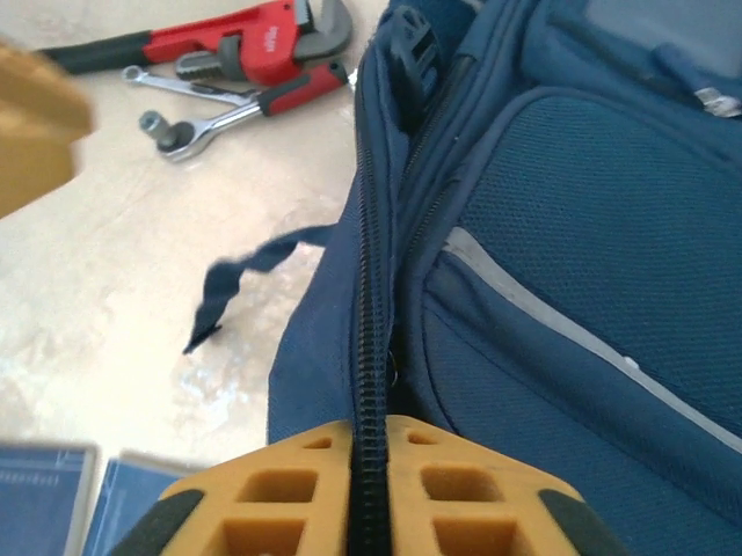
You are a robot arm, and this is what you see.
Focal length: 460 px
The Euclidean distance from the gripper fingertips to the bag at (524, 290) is 11.5 centimetres.
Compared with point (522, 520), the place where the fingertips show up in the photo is higher.
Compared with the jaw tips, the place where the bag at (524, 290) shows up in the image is higher.
